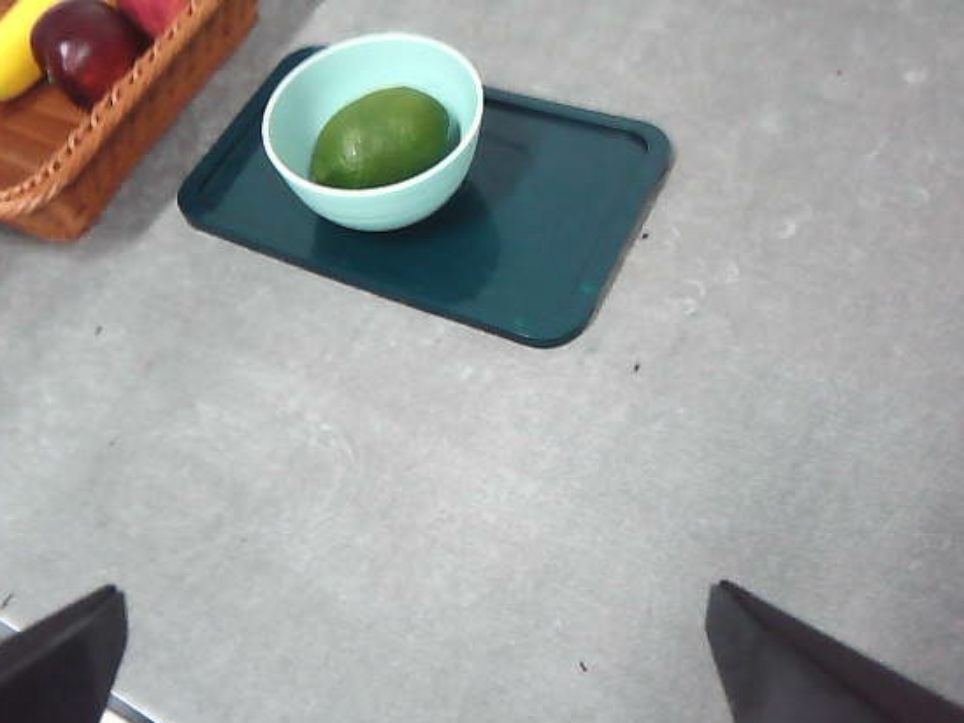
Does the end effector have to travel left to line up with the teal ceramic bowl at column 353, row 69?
Yes

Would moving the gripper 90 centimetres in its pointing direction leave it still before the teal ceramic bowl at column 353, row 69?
No

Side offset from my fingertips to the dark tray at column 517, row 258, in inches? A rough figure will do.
2 inches to the right

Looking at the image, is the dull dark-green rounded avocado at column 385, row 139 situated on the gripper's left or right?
Left

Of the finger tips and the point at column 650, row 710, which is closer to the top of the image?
The finger tips

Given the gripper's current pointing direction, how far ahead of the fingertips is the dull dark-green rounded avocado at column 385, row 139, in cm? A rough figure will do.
Approx. 35 centimetres

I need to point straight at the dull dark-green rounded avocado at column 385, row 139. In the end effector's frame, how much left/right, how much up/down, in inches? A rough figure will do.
1 inch to the left, then 2 inches up

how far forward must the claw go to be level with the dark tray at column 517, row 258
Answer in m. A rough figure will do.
Approx. 0.34 metres

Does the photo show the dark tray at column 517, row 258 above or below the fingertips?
Above

